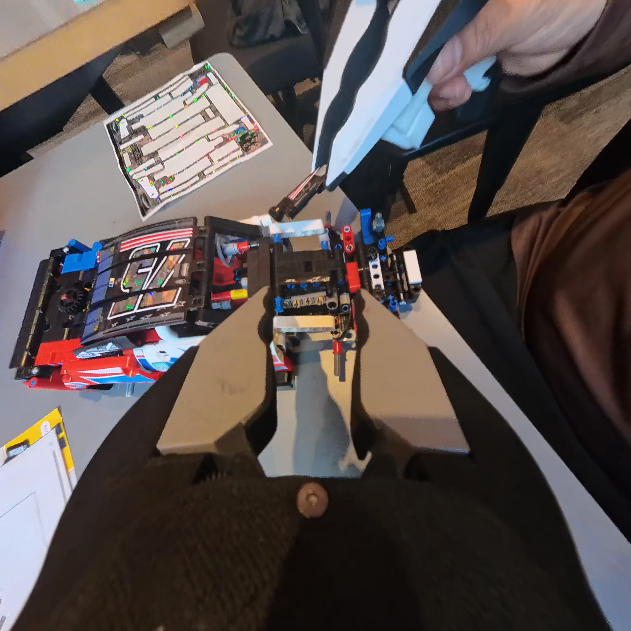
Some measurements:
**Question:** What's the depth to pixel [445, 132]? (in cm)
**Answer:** 26.1cm

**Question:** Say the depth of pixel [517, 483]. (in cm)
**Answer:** 5.6cm

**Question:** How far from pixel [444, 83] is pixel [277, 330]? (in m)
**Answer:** 0.200m

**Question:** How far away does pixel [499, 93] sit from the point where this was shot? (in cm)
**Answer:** 23.5cm

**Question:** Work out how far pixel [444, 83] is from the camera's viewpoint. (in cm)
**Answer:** 17.9cm

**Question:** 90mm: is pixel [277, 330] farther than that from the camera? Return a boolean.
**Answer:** True

